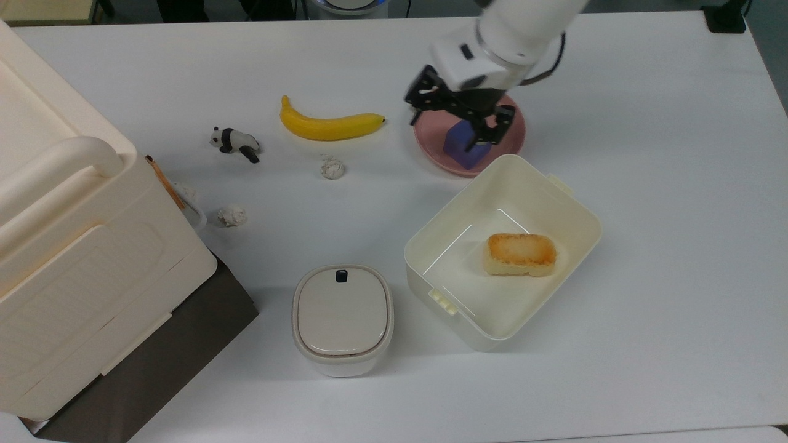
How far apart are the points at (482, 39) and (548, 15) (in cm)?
8.7
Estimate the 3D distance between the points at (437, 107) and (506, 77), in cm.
13.6
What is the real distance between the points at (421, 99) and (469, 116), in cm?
7.5
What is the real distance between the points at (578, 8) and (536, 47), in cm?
6.1
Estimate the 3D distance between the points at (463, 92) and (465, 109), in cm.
5.8
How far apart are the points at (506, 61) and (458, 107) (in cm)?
14.0
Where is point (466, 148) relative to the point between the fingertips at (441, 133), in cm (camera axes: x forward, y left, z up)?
-0.6, -3.8, -2.3
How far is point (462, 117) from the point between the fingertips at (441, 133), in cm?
6.6
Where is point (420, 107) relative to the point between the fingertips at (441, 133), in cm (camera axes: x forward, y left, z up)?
-5.3, 3.4, 2.9
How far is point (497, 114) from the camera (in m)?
0.75
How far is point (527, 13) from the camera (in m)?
0.56
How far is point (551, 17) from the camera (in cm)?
55.9
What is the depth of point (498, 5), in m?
0.59
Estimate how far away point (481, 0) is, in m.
0.60
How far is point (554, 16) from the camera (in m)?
0.56
